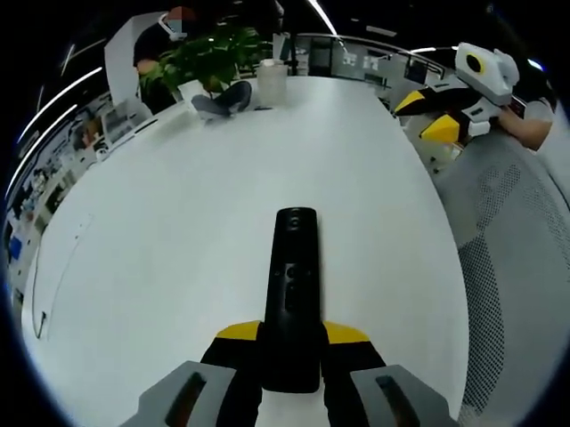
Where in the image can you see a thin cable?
[34, 294]

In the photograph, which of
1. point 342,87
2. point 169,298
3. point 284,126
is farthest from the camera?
point 342,87

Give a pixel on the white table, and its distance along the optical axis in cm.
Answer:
[178, 222], 18.5 cm

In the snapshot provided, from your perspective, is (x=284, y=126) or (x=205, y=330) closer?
(x=205, y=330)

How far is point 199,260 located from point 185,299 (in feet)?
0.129

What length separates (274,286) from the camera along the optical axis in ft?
0.398

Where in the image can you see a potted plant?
(209, 53)

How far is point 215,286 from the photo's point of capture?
0.143 metres

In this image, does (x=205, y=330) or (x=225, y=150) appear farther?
(x=225, y=150)

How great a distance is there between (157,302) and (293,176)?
0.207 metres

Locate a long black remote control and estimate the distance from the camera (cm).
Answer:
(295, 289), 11.6 cm

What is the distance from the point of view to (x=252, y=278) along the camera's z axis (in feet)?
0.484

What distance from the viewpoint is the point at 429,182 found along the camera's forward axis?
9.19 inches

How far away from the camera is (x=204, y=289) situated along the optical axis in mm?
140

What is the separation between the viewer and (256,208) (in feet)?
0.642

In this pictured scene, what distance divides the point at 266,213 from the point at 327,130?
241mm

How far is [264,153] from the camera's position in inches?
10.55

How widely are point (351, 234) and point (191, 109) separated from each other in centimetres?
70.7

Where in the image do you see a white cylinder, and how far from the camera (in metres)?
(272,78), 0.370 metres

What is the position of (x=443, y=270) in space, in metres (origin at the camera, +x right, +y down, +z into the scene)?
(0.151, 0.041, 0.145)

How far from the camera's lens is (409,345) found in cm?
10.8

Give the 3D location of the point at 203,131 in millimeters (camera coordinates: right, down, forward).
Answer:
(-213, -231, 355)

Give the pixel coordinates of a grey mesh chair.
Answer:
(508, 267)
